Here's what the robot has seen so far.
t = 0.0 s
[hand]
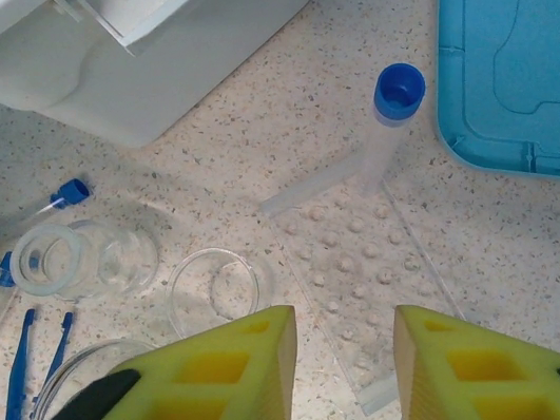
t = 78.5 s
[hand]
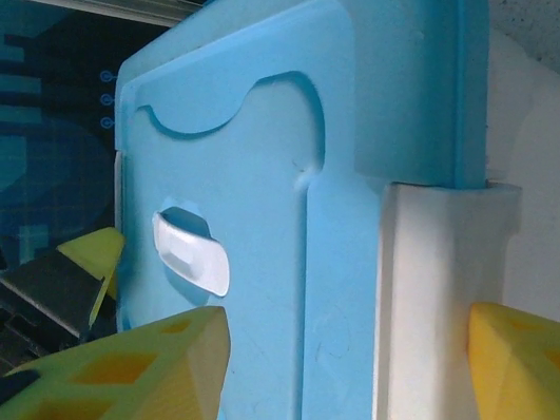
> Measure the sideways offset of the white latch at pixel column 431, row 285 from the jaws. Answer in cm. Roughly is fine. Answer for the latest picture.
2 cm to the right
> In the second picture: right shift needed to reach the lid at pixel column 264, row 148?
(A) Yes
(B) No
B
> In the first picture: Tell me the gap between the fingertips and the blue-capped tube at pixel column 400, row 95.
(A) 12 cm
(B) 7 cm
B
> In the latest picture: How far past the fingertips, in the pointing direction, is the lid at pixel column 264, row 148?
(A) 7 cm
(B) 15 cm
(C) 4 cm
A
